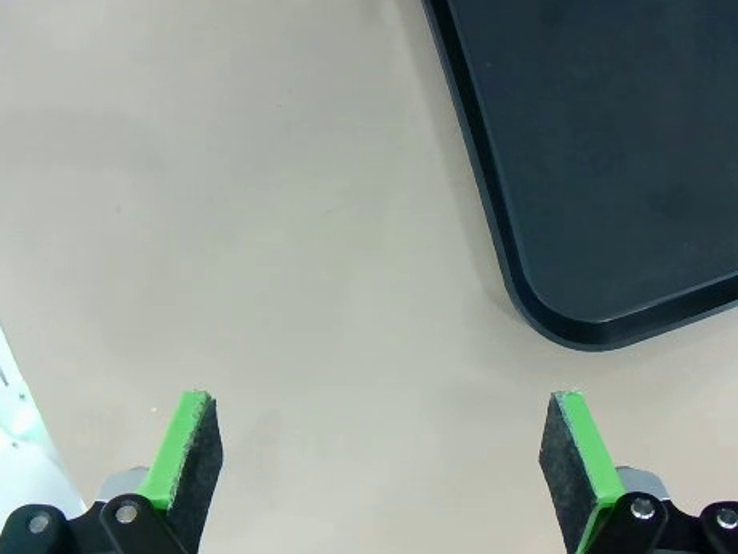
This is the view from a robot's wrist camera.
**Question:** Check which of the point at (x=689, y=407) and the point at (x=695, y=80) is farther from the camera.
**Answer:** The point at (x=689, y=407)

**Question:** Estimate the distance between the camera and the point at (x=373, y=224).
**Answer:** 32.2 cm

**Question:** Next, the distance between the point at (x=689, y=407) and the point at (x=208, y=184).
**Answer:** 33.4 cm

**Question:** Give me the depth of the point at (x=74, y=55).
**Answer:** 30.9 cm

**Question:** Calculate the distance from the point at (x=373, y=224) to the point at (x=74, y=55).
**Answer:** 21.4 cm

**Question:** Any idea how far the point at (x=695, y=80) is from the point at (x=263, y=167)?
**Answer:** 25.8 cm

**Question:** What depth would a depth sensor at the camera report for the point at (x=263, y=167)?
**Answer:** 31.8 cm

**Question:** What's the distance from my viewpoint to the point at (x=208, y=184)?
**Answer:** 32.2 cm

